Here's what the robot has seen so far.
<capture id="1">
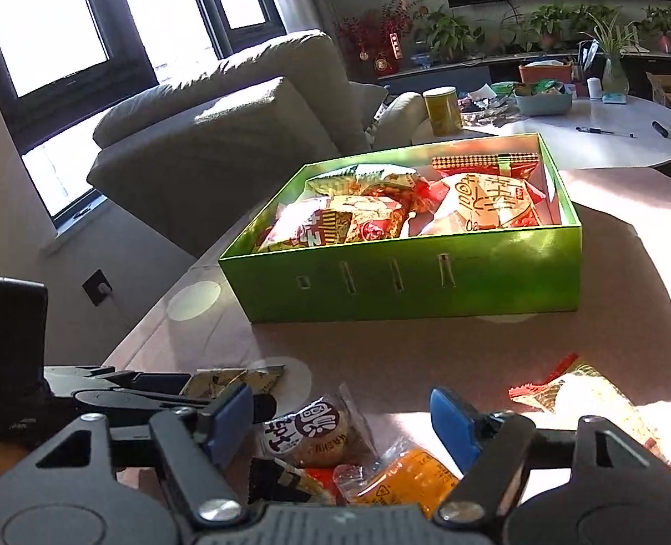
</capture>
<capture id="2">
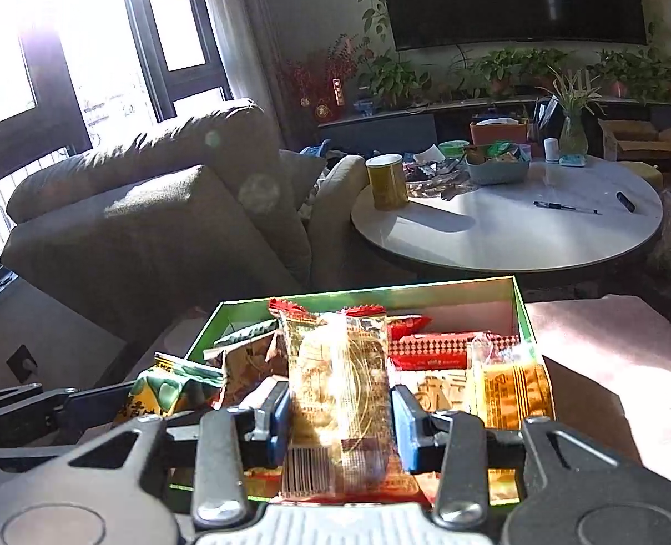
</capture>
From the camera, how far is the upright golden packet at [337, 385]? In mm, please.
118 mm
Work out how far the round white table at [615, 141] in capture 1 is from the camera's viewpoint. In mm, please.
696 mm
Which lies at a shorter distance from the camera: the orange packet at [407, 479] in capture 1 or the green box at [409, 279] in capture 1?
The orange packet
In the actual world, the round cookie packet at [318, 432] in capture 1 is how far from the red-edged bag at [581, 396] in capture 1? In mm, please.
142 mm
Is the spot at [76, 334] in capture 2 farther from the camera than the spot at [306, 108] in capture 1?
Yes
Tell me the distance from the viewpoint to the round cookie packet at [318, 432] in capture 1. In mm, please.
211 mm
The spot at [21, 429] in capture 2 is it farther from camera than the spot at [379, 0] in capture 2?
No
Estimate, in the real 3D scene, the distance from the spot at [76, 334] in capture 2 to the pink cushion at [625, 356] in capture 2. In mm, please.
1345 mm
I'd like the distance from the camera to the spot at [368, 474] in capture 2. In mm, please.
101 mm
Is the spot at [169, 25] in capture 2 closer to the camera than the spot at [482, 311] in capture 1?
No
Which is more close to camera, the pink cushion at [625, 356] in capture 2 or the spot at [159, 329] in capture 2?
The pink cushion at [625, 356] in capture 2
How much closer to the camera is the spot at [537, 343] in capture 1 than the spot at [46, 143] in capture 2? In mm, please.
839 mm
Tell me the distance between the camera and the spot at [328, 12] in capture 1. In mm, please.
2182 mm
